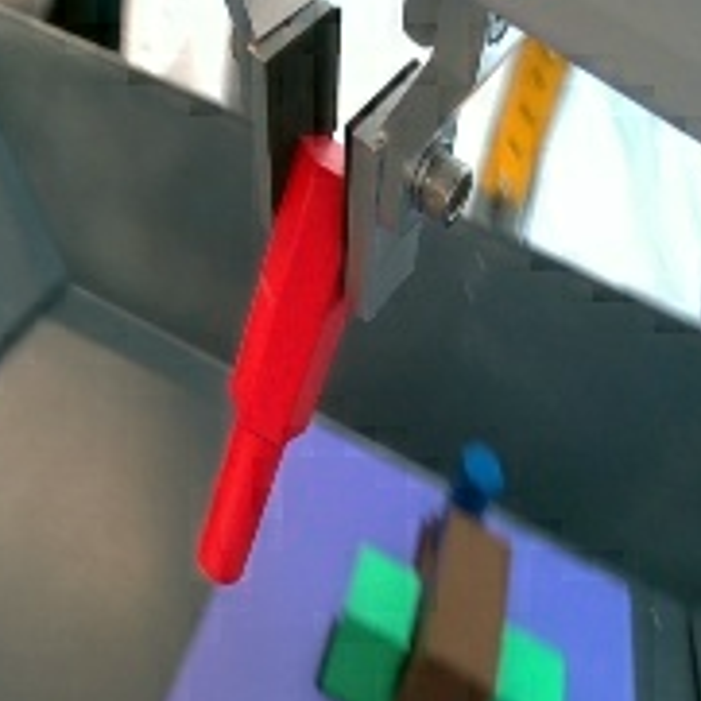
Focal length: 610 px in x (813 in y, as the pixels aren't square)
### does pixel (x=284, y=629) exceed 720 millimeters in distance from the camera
no

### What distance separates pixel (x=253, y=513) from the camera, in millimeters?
It's roughly 170 millimeters from the lens.

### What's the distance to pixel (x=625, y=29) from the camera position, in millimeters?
The depth is 64 millimeters.

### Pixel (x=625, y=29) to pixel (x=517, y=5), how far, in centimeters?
Roughly 1.1 centimeters in a straight line.

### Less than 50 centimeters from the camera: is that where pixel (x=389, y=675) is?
yes

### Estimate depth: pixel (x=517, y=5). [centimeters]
It's roughly 6.9 centimeters from the lens.

